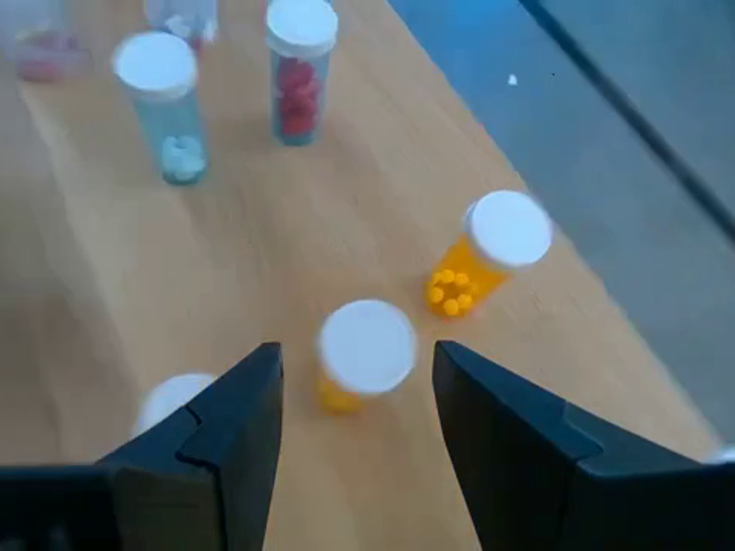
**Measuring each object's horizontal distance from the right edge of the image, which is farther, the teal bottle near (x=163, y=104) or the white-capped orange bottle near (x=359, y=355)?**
the teal bottle

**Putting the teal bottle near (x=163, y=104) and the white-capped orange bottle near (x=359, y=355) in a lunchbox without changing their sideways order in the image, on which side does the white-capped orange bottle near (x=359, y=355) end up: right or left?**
right

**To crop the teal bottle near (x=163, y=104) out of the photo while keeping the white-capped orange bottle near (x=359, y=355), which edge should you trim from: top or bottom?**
top

